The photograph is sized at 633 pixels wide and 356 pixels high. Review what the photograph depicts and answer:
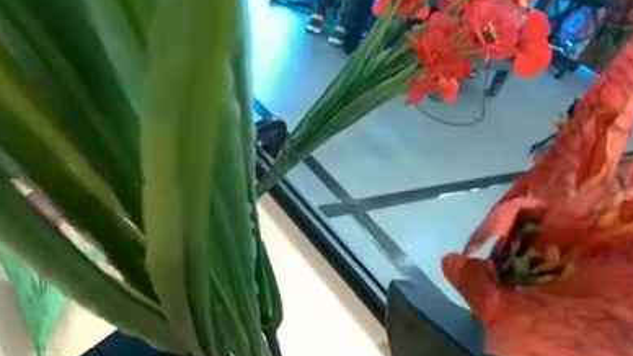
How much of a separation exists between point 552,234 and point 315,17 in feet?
11.765

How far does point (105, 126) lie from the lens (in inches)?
2.35

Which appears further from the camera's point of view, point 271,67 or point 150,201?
point 271,67

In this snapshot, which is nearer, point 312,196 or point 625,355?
point 625,355

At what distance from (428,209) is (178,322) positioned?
2.261m

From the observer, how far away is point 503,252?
0.068 meters

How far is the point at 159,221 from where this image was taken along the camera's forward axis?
0.061 m

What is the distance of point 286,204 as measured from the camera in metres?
0.548

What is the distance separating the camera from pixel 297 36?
342.4 centimetres

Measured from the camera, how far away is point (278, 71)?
9.468 ft

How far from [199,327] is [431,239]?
2.101m

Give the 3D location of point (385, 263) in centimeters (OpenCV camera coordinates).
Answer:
(24.0, 30.4, 189.5)

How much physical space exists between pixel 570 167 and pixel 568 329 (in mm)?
22

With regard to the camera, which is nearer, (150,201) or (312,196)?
(150,201)

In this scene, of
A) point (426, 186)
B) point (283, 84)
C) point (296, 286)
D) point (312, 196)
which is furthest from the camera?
point (283, 84)

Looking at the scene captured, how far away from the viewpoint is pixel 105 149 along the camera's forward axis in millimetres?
61

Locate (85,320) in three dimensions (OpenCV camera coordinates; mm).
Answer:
(-167, 103, 360)

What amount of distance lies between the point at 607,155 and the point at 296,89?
9.050ft

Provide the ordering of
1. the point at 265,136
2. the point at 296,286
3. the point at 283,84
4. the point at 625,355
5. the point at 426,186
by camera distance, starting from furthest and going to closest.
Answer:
1. the point at 283,84
2. the point at 426,186
3. the point at 265,136
4. the point at 296,286
5. the point at 625,355

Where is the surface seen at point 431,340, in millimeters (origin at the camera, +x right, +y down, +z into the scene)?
(18, 26, 86)

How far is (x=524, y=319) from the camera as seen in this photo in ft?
0.202

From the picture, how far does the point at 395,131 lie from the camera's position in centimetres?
278.6
